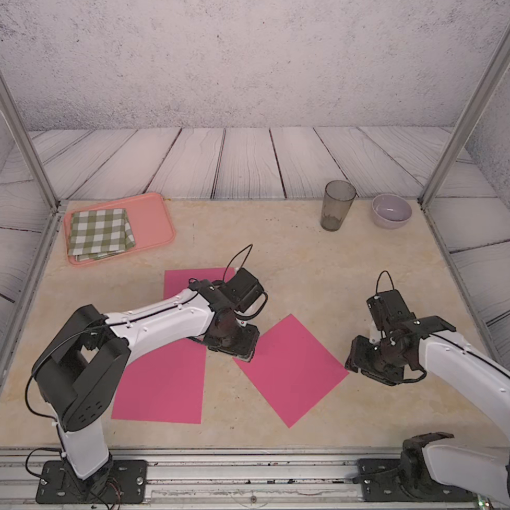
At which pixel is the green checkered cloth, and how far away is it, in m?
(94, 234), 1.144 m
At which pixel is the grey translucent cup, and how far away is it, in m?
(339, 195), 1.067 m
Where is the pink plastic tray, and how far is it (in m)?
(150, 223), 1.175 m
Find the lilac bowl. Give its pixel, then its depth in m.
(388, 211), 1.163 m
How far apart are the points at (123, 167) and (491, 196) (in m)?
0.995
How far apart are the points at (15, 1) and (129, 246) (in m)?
0.629
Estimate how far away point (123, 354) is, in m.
0.463
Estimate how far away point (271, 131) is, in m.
1.100
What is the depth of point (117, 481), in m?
0.739
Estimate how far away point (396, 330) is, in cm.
64.7
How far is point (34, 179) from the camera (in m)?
1.171
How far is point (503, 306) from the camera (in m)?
0.946
